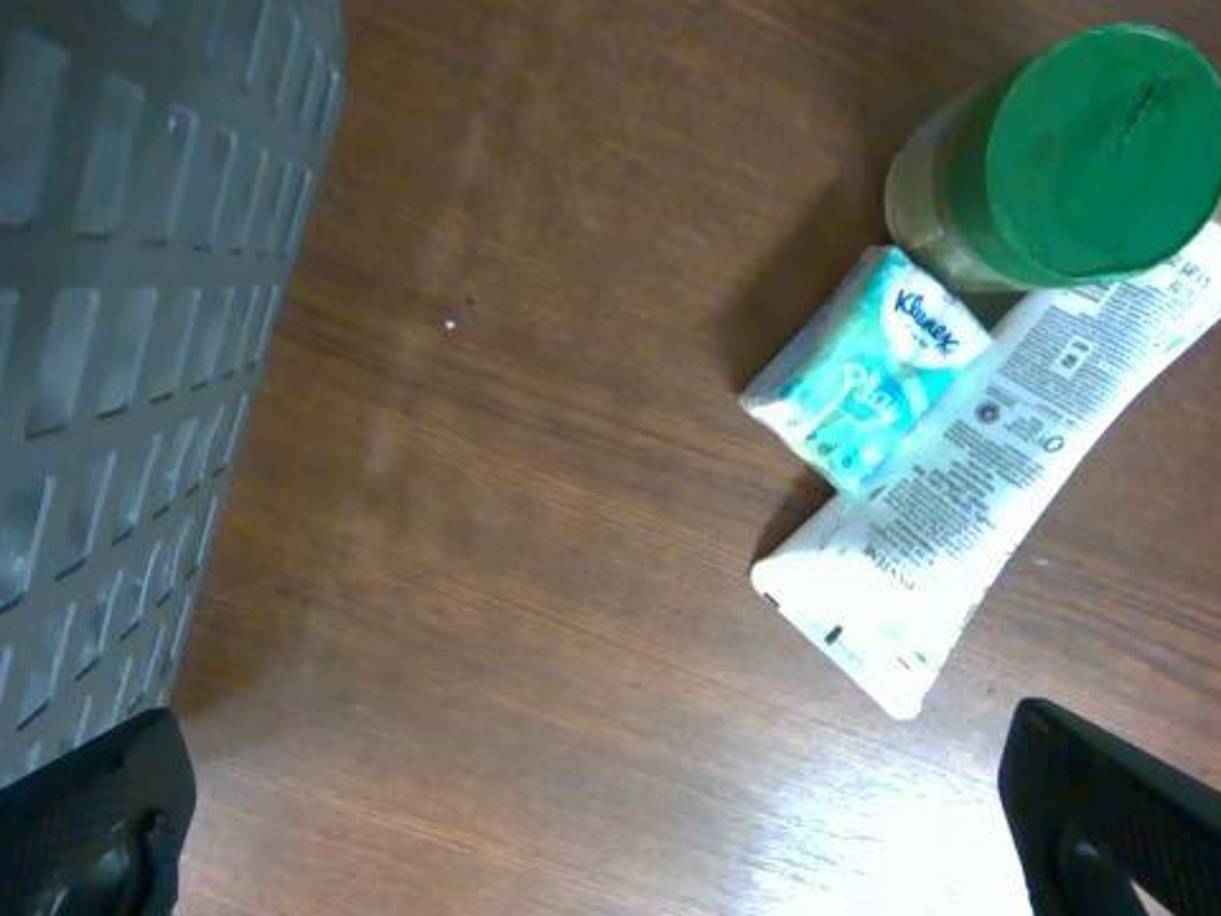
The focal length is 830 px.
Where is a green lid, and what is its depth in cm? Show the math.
Position in the image: (1089, 164)
Edge pixels: (1040, 56), (1146, 268)
Size in pixels = √((1146 - 1040)² + (268 - 56)²) = 237 px
True size ≈ 6.3 cm
Distance = focal length · true size / size in pixels = 830 · 6.3 / 237 = 22.1 cm
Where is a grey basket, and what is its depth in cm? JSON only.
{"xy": [54, 153], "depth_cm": 12.0}
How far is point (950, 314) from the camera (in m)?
0.280
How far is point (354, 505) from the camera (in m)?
0.322
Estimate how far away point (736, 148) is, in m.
0.298
